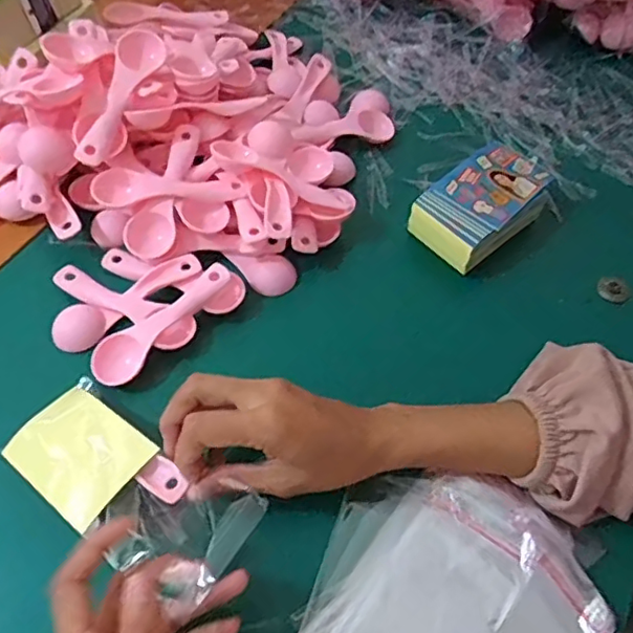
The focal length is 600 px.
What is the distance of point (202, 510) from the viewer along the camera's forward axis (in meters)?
0.318

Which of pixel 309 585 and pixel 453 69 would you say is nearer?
pixel 309 585

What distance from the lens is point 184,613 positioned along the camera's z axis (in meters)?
0.285

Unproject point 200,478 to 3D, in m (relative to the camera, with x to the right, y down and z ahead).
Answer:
(-0.065, 0.091, 0.337)

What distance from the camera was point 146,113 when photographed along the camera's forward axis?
44.7 cm

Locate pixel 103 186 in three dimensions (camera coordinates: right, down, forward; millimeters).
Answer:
(-158, -97, 445)

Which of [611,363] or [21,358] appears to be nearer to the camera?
[611,363]

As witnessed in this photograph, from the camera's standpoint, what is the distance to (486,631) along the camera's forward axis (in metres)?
0.325

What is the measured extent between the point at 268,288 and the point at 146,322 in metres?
0.094

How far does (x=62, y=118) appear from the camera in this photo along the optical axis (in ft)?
1.479

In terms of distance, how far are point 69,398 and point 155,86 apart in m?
0.236

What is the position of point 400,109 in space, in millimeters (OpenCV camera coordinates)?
(80, -196, 567)

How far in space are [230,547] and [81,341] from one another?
19.7 cm

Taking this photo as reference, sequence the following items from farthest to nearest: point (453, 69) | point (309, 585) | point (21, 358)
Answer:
point (453, 69), point (21, 358), point (309, 585)

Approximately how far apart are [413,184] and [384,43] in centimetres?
19.7

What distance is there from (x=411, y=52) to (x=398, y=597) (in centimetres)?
50.8

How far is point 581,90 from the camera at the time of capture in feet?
1.891

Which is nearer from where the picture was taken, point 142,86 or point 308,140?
point 142,86

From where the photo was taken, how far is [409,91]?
586mm

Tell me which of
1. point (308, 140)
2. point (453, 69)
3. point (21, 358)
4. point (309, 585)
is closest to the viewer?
point (309, 585)

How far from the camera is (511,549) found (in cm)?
34.5

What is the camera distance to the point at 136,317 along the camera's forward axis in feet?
1.366

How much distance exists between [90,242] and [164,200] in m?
0.073
